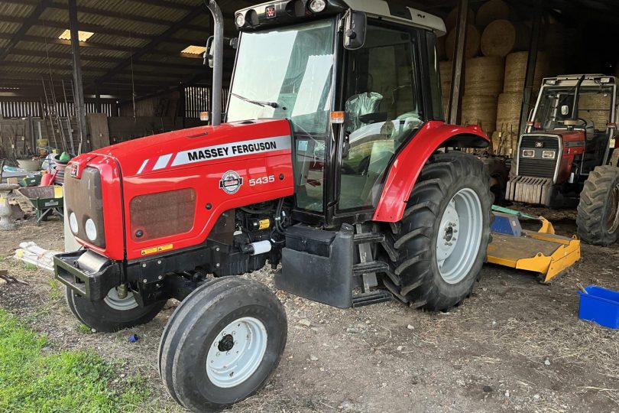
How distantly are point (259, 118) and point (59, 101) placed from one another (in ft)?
50.4

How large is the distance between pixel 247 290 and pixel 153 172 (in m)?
0.72

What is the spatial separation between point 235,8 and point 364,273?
1034cm

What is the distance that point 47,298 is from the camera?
3654mm

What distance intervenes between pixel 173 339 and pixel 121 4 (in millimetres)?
10237

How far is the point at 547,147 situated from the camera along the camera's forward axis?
19.7 feet

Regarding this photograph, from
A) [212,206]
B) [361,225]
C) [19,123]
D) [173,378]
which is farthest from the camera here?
[19,123]

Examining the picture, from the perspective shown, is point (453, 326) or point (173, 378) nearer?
point (173, 378)

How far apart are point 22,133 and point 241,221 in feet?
38.9

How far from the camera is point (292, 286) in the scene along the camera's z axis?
289 cm

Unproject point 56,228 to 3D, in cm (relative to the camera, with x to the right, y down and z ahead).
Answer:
(-314, 27, 601)

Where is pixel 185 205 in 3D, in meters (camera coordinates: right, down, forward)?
(-0.63, -0.01, 2.45)

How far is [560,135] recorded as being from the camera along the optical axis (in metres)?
5.89

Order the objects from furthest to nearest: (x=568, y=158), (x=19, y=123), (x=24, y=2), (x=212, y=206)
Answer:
(x=19, y=123)
(x=24, y=2)
(x=568, y=158)
(x=212, y=206)

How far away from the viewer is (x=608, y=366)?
9.14 feet

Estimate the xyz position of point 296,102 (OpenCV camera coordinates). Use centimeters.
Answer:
(-8, -62, 288)

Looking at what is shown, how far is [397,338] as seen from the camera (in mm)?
3131

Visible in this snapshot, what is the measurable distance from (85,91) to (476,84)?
1223 centimetres

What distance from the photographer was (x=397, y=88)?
317cm

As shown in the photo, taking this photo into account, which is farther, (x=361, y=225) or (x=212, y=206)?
(x=361, y=225)

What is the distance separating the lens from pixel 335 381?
8.70 feet

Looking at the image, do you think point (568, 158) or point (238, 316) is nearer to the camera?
point (238, 316)

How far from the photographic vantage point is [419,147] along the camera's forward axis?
313cm
